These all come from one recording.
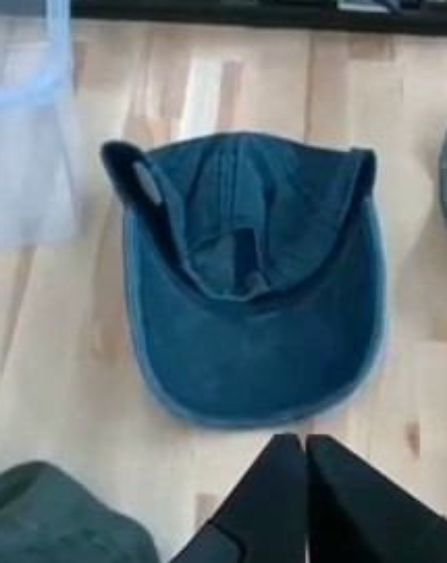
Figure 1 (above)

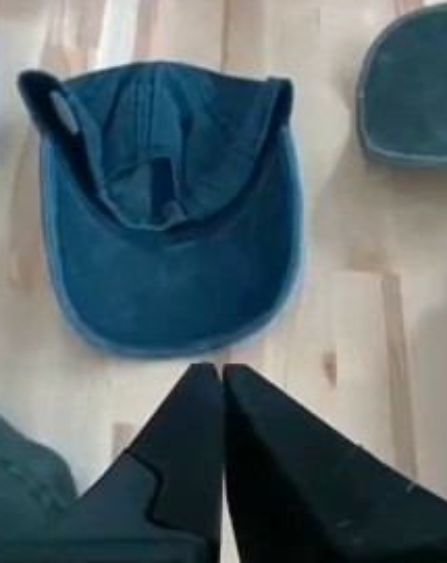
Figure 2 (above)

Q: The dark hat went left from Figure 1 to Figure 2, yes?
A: Yes
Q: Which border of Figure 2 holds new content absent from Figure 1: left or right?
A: Right
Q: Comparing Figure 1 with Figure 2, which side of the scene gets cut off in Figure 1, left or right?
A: Right
